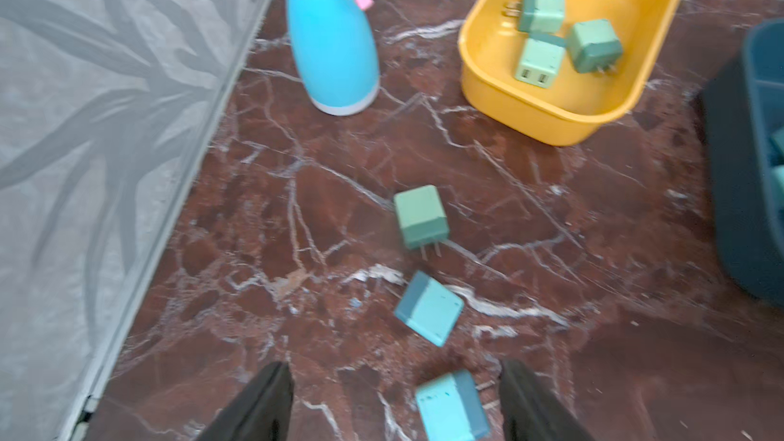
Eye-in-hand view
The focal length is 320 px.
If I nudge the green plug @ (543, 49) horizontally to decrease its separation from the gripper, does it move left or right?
left
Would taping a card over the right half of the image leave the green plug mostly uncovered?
no
